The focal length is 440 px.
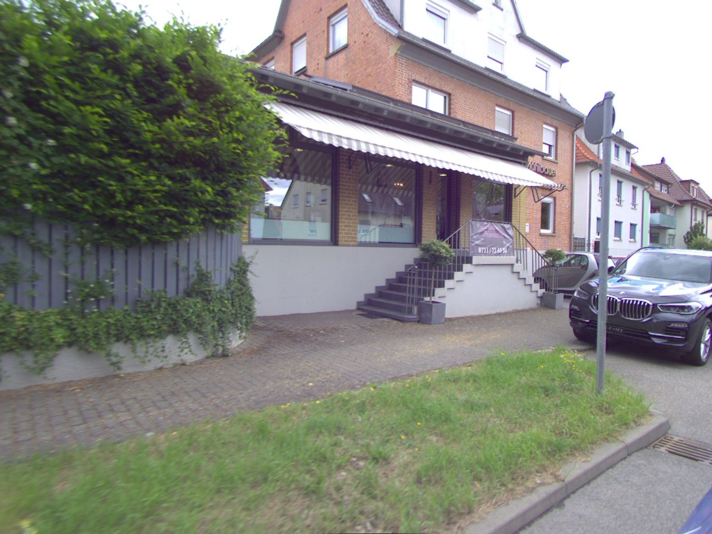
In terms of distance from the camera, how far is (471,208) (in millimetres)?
12206

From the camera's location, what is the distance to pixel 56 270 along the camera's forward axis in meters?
4.41

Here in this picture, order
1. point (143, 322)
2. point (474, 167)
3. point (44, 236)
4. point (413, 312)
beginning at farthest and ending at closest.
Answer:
point (474, 167)
point (413, 312)
point (143, 322)
point (44, 236)

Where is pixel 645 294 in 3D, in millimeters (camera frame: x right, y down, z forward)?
(4317, 402, 6374)

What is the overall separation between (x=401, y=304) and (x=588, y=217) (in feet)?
76.4

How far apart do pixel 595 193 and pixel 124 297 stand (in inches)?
1164

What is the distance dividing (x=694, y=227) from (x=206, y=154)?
5583 cm

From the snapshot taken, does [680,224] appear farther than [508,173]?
Yes

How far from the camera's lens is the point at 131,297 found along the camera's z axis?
4.81 metres

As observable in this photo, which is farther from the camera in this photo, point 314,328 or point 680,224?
point 680,224

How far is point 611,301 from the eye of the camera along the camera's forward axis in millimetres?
4213

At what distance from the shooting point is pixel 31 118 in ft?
13.2

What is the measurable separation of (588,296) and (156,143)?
6800 mm

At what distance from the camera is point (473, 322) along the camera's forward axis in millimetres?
8792

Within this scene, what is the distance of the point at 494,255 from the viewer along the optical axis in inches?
409

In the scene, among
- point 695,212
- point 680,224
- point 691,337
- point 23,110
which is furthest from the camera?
point 695,212

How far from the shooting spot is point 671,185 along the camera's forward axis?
45668 mm

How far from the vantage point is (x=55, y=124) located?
14.2 ft

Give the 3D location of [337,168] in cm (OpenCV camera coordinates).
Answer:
(-40, -205, 958)

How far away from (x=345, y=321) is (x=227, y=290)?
288 centimetres

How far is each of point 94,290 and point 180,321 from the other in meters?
0.91

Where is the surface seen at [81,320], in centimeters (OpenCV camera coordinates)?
(-270, 51, 450)

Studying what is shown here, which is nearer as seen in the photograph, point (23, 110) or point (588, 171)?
point (23, 110)
